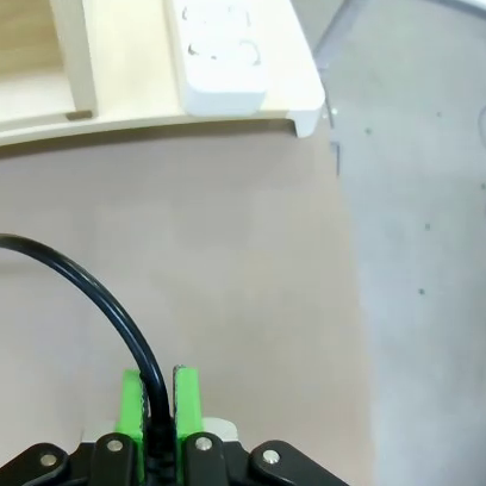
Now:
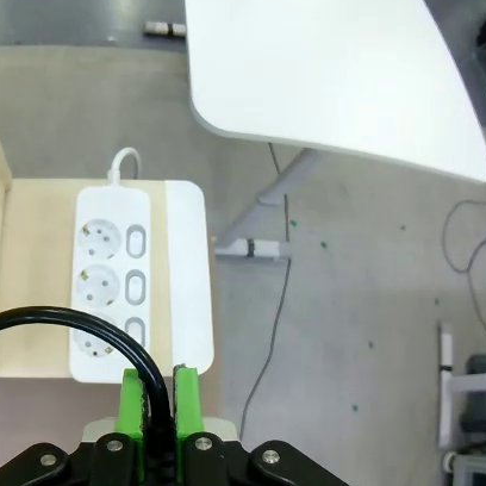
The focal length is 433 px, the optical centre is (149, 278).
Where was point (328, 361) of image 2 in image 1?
[389, 243]
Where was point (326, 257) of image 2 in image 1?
[373, 142]
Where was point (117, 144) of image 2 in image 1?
hidden
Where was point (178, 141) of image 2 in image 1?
hidden
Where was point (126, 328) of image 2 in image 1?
[241, 44]
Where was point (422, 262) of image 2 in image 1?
[464, 148]
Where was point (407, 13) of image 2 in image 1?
out of view
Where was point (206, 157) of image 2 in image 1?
hidden
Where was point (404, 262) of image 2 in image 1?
[447, 147]
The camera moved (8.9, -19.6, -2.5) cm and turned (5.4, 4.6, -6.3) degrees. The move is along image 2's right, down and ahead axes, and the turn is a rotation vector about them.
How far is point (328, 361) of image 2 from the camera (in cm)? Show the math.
In image 1: (389, 243)
Lens distortion: too large to triangulate
Depth by eye ≈ 141.1 cm
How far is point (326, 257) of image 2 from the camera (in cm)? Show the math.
In image 1: (373, 142)
Lens distortion: too large to triangulate
Depth by eye ≈ 149.0 cm
